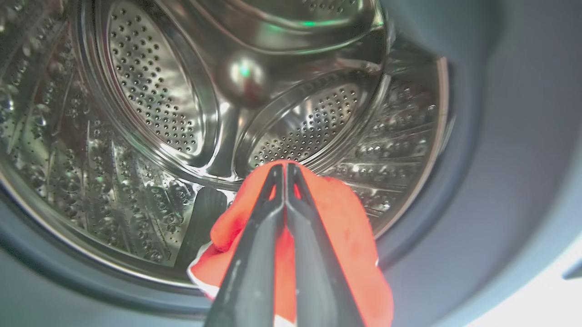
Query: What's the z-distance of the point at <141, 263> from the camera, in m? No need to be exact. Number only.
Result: 0.23
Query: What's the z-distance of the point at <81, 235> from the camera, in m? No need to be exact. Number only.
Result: 0.20
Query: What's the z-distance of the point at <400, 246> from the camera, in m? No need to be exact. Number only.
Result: 0.19
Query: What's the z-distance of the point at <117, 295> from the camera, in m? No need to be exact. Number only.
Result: 0.19
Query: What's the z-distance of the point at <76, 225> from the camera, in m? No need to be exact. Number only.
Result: 0.20
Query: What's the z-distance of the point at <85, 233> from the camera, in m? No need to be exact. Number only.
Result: 0.20
